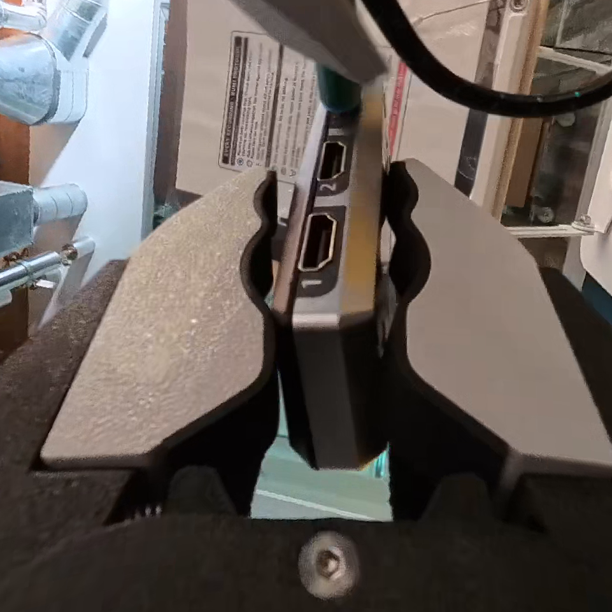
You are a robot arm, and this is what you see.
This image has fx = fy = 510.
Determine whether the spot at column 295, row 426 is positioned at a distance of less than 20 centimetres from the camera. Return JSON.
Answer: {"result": true}
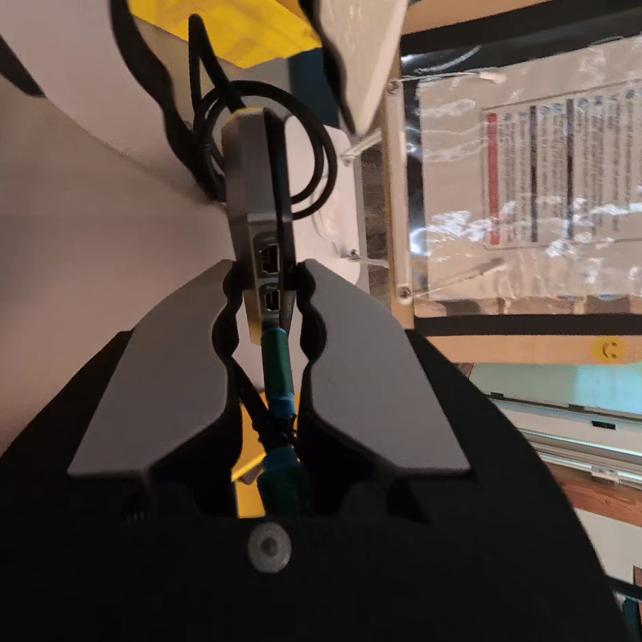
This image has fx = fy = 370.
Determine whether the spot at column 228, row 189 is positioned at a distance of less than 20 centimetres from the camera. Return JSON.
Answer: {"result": true}
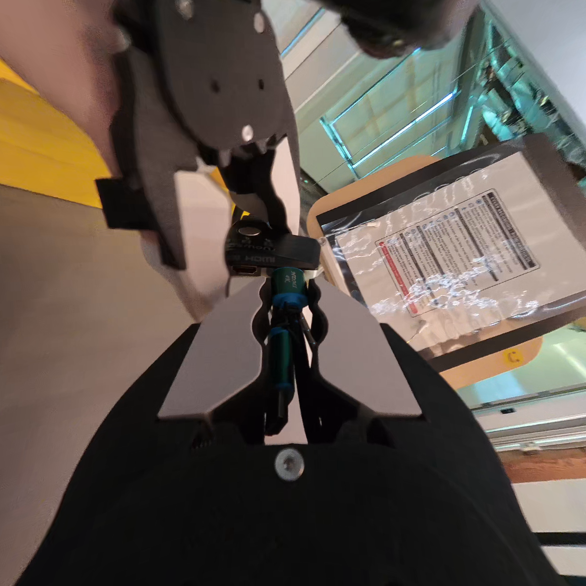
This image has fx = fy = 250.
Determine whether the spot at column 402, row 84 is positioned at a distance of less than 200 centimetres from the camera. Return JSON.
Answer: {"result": false}
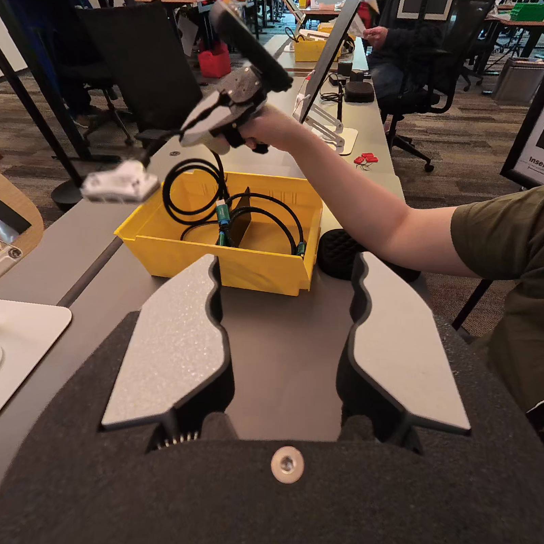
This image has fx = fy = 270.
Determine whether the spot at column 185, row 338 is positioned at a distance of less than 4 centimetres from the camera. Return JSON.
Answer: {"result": false}
